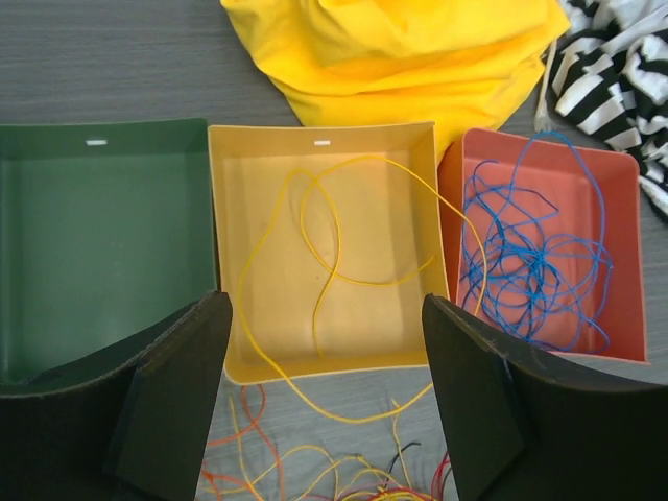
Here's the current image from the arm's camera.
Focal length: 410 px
distance camera to the spot at pixel 153,212 ... 365 millimetres
foreground pick, the spot at pixel 163,133 vs the spot at pixel 152,58 ... The spot at pixel 163,133
the spot at pixel 596,62 or the spot at pixel 267,477 in front ... The spot at pixel 267,477
the spot at pixel 184,78 camera distance ... 388 millimetres
real distance the spot at pixel 153,212 to the spot at pixel 163,133 ... 73 millimetres
